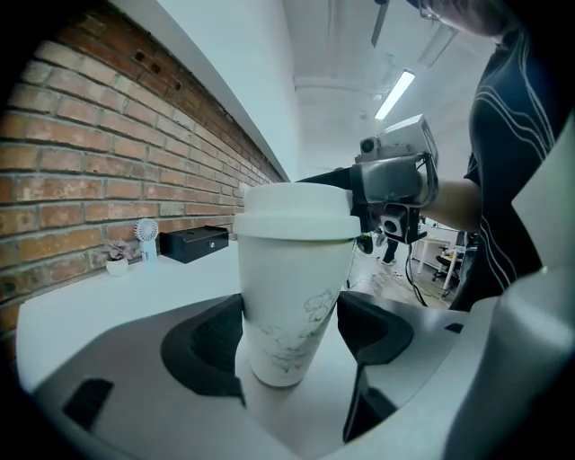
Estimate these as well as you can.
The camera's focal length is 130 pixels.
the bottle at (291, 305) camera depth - 2.4 in.
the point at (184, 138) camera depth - 15.3 in.
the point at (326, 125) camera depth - 106.4 in.
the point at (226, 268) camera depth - 14.8 in.
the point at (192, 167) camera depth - 18.3 in.
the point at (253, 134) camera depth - 30.2 in.
